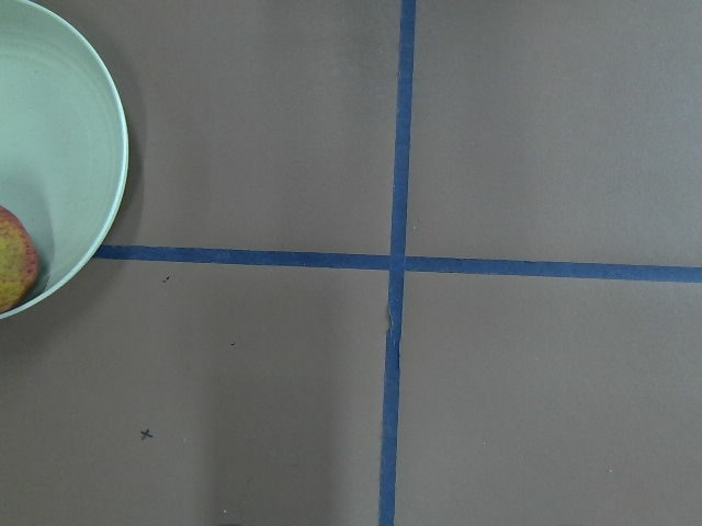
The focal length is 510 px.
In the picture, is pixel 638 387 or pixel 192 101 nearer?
pixel 638 387

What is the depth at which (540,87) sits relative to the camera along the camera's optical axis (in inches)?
13.85

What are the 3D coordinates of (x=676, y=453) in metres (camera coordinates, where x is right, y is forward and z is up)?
(0.214, 0.333, -0.127)

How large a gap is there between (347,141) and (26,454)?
31.2 cm

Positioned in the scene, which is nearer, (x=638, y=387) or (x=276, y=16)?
(x=638, y=387)

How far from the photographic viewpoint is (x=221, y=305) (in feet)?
1.156

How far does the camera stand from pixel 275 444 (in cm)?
34.5

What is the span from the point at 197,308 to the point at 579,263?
263 millimetres

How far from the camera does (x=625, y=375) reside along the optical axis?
0.337 meters

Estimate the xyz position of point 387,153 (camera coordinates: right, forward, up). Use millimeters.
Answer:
(25, 354, 75)

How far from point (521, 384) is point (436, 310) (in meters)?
0.075

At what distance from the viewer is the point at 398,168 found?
1.157 ft

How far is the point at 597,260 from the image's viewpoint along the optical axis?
1.125ft

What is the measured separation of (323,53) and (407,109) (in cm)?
7.3

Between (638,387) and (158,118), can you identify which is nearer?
(638,387)

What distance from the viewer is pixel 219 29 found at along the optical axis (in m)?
0.365

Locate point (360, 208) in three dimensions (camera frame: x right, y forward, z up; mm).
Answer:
(6, 352, 37)

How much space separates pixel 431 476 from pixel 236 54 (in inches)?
12.72

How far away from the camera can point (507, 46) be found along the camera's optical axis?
35.5 centimetres

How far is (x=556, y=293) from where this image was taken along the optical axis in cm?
34.3

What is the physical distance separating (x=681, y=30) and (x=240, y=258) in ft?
1.132
